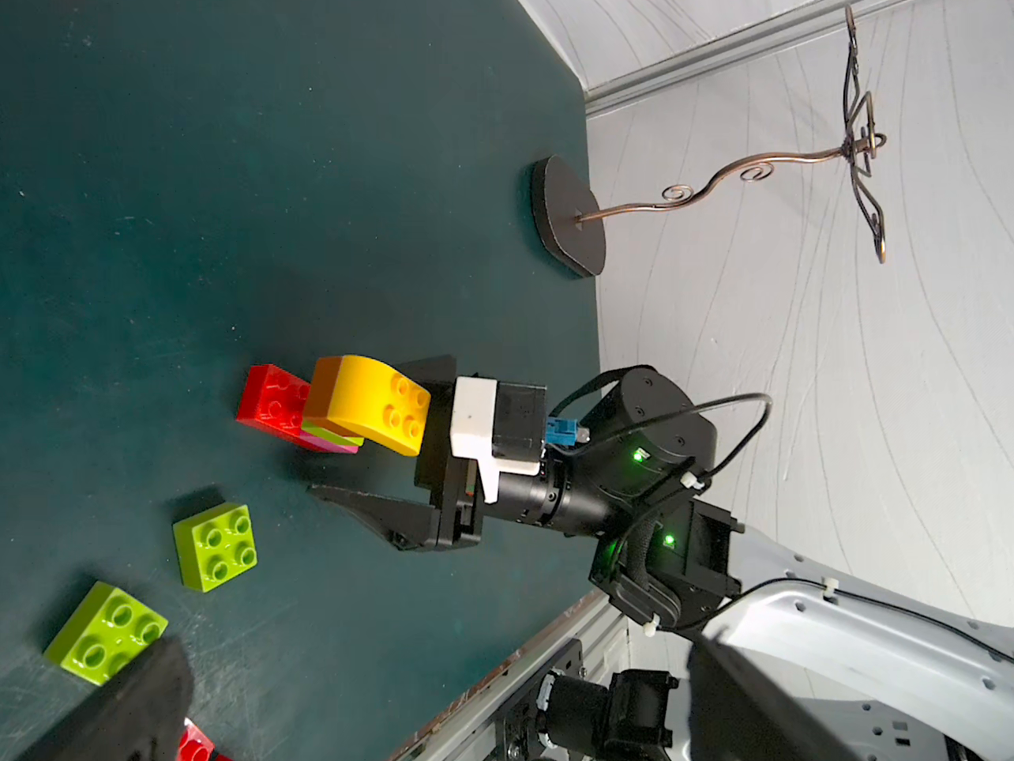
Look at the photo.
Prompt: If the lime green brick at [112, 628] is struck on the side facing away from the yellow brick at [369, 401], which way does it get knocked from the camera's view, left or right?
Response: right

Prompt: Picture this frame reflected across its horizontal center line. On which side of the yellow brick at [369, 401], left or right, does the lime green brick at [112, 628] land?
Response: left

